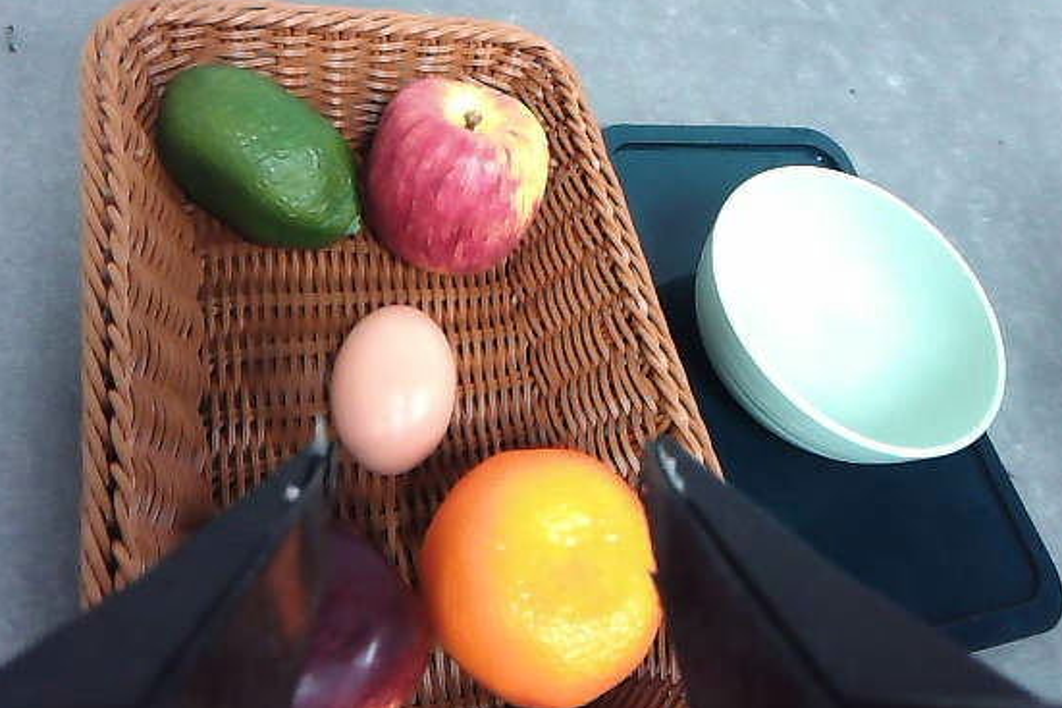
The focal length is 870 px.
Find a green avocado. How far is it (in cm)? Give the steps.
Location: (257, 159)
Edges: (165, 92), (357, 227)
Span in pixels = √((357 − 165)² + (227 − 92)²) = 235 px
True span ≈ 8.5 cm
Distance from the camera = focal length × true span / span in pixels = 870 × 8.5 / 235 = 31.5 cm
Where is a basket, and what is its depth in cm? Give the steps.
Location: (214, 332)
Edges: (83, 300), (656, 300)
Span in pixels = 656 − 83 = 573 px
True span ≈ 19.8 cm
Distance from the camera = focal length × true span / span in pixels = 870 × 19.8 / 573 = 30.1 cm
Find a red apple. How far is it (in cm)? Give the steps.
Location: (459, 149)
Edges: (432, 270), (478, 86)
Span in pixels = √((478 − 432)² + (270 − 86)²) = 190 px
True span ≈ 7.5 cm
Distance from the camera = focal length × true span / span in pixels = 870 × 7.5 / 190 = 34.3 cm
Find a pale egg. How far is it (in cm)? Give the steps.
Location: (394, 371)
Edges: (393, 307), (393, 473)
Span in pixels = 473 − 307 = 166 px
True span ≈ 5.8 cm
Distance from the camera = focal length × true span / span in pixels = 870 × 5.8 / 166 = 30.4 cm
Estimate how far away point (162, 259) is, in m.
0.311
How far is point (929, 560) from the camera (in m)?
0.384
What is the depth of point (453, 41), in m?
0.379
